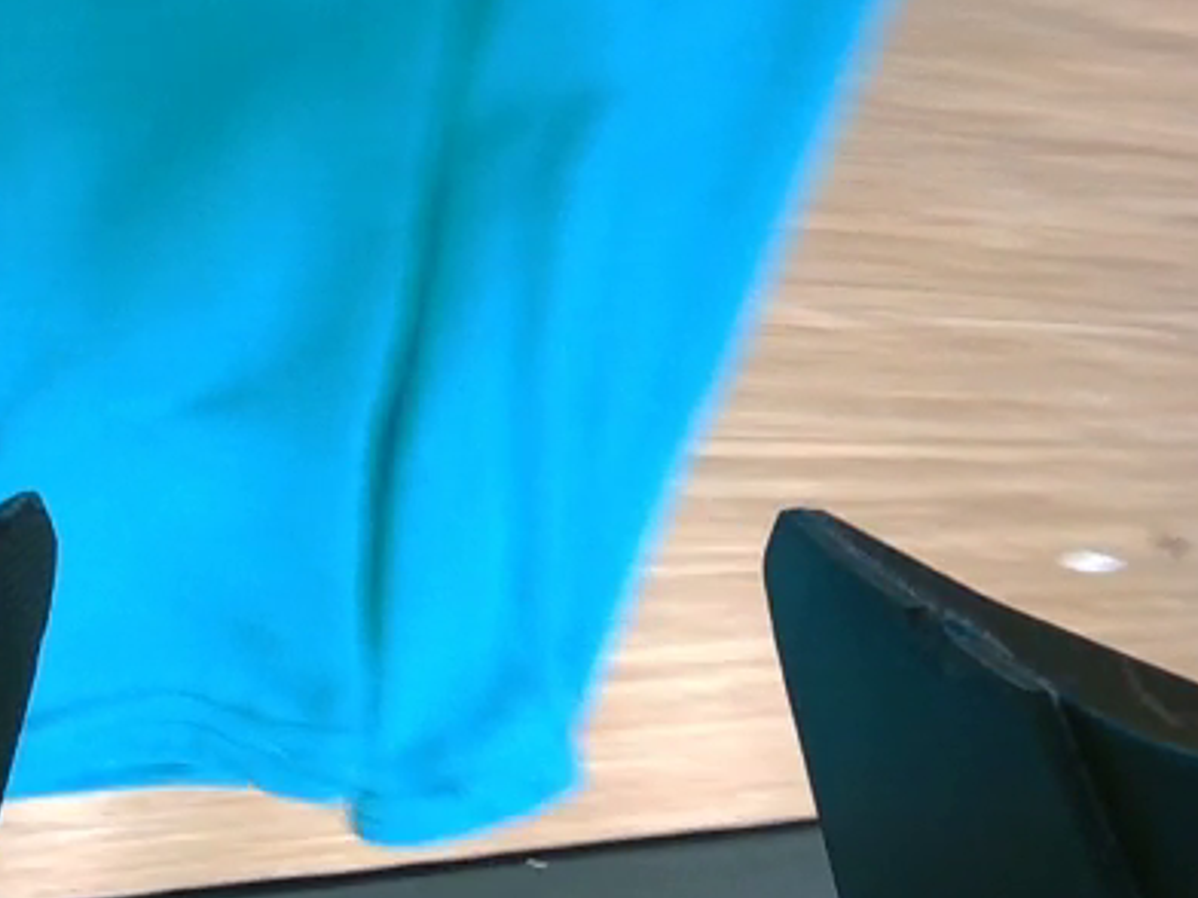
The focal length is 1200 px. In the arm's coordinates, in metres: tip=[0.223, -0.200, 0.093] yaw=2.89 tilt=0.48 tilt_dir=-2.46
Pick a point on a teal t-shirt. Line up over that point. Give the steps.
Teal t-shirt: at (221, 99)
Spot straight below the gripper: (288, 278)
Error right in the image ≈ -0.010 m
Error up in the image ≈ 0.034 m
Image right, in the arm's axes = (cos(yaw), sin(yaw)) = (cos(2.89), sin(2.89)) = (-0.969, 0.249)
Image up, in the arm's axes = (-sin(yaw), cos(yaw)) = (-0.249, -0.969)
Move = error right · image right + error up · image up = -0.010 · (-0.969, 0.249) + 0.034 · (-0.249, -0.969) = (0.001, -0.035) m
Target = tip + move = (0.223, -0.200) + (0.001, -0.035) = (0.224, -0.235) m
Length of the move = √(0.001² + (-0.035)²) = 0.035 m
Lined up already (within 0.02 m)? 0.035 ≥ 0.02, so no
